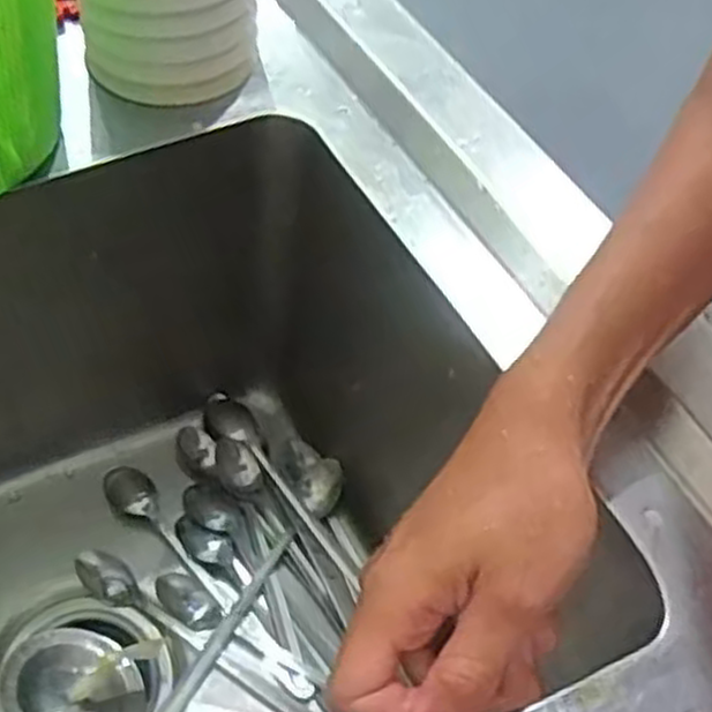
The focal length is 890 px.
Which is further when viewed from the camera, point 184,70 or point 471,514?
point 184,70

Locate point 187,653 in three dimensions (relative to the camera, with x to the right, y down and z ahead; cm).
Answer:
(-10.3, 18.1, 53.2)

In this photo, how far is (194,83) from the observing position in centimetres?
44.7

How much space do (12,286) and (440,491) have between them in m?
0.279

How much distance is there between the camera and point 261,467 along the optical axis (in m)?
0.592

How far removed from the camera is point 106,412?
588 mm

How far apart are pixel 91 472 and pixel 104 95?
0.265 metres

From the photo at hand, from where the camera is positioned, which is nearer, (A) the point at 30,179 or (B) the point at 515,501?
(B) the point at 515,501

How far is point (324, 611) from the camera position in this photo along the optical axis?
0.554m

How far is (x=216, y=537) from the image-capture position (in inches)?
22.65

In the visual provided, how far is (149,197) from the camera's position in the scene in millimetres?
459

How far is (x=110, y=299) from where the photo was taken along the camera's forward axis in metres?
0.515

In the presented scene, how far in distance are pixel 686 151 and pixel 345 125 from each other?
7.05 inches

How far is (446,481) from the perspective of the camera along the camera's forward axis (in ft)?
1.018

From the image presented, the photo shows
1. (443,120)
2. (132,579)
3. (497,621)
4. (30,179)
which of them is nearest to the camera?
(497,621)

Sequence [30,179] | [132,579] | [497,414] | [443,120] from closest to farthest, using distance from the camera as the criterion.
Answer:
[497,414]
[30,179]
[443,120]
[132,579]

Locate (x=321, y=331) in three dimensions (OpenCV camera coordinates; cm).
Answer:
(-2.3, -1.6, 57.7)

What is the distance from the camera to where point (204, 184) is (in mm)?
473

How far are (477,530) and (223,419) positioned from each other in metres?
0.352

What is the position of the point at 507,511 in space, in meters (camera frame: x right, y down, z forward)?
(0.047, 0.049, 0.294)

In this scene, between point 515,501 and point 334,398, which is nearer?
point 515,501

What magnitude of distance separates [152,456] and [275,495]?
0.093 meters

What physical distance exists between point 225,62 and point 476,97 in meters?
0.129
